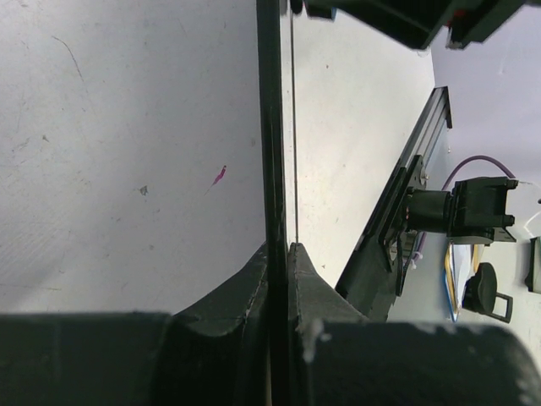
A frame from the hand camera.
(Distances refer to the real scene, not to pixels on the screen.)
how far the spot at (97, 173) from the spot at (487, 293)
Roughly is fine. About 92 in, straight-line.
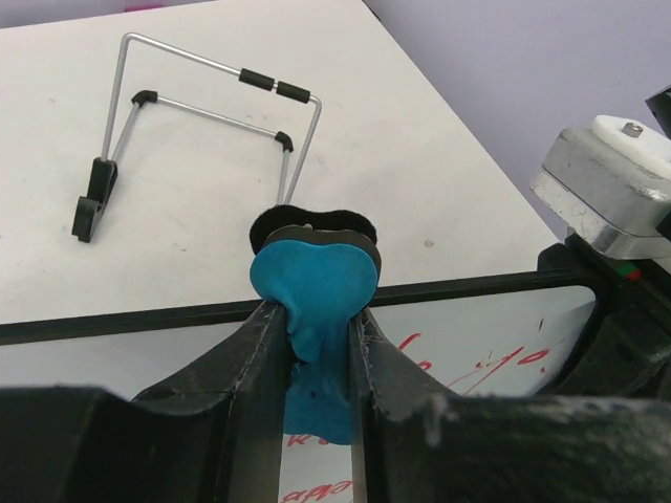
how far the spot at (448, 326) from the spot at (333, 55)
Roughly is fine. About 19 in, straight-line.
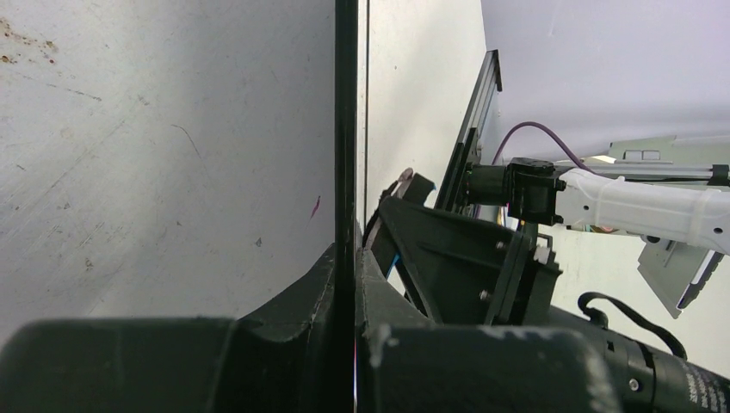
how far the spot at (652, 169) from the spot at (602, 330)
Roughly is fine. About 26 in, straight-line.
